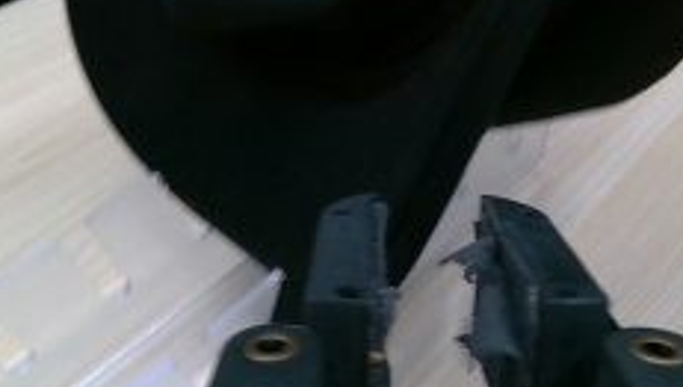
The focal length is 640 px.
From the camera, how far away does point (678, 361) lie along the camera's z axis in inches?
2.63

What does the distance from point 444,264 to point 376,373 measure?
0.191m

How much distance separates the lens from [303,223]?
19.2 centimetres

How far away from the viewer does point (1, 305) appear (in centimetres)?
20.4

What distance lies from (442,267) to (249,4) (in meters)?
0.143

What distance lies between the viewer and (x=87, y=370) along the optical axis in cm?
24.3

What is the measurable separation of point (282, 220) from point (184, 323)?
0.291ft

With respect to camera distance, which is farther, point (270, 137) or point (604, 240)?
point (604, 240)

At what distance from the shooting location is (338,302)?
79mm

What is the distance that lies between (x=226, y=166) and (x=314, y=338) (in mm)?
142

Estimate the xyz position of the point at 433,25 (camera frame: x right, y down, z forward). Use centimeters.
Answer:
(2.4, -4.3, 16.5)

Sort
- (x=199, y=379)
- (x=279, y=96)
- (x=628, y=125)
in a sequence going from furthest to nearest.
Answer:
(x=628, y=125) → (x=199, y=379) → (x=279, y=96)

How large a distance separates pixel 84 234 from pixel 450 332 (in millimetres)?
138

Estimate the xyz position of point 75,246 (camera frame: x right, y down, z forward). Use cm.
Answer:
(-8.7, 1.8, 21.5)

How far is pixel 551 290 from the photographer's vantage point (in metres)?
0.078

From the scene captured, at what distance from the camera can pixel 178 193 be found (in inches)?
8.88

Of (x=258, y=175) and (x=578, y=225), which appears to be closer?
(x=258, y=175)

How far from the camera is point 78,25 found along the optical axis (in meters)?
0.227

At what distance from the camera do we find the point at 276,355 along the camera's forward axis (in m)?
0.073

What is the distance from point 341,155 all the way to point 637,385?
12.7 cm

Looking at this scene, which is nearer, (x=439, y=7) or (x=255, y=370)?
(x=255, y=370)

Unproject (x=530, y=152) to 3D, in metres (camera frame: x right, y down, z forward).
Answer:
(0.091, -0.020, 0.305)

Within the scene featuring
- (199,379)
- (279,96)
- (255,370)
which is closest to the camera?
(255,370)
